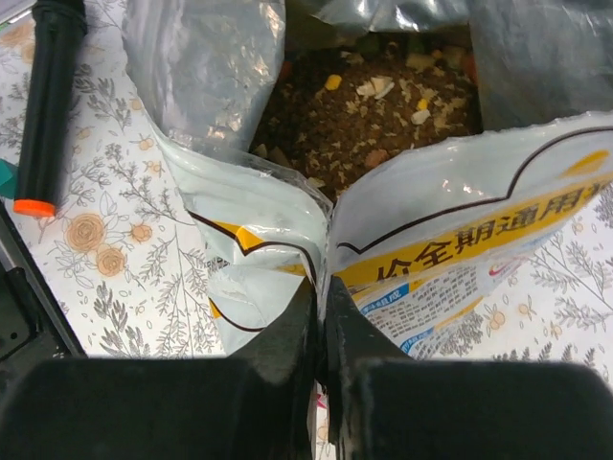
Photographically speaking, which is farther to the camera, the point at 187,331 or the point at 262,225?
the point at 187,331

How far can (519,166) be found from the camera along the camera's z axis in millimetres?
121

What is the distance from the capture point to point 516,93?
0.183m

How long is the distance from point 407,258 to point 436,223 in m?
0.017

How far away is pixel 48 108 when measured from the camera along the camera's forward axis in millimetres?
416

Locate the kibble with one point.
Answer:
[366, 125]

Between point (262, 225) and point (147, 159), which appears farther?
point (147, 159)

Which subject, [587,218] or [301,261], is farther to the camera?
[587,218]

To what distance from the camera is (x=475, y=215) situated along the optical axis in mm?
133

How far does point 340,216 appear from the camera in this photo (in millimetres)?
108

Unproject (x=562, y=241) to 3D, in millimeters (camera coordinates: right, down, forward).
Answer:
(241, 10, 376)

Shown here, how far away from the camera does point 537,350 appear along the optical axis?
0.356 meters

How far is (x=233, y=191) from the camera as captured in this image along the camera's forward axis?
0.121 metres

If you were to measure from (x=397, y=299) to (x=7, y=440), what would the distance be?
14.6cm

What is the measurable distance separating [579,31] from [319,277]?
0.421 ft

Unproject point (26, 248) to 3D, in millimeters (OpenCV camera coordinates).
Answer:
(-277, 19, 419)

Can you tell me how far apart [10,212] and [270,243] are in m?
0.410

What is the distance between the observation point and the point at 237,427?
1.26 inches
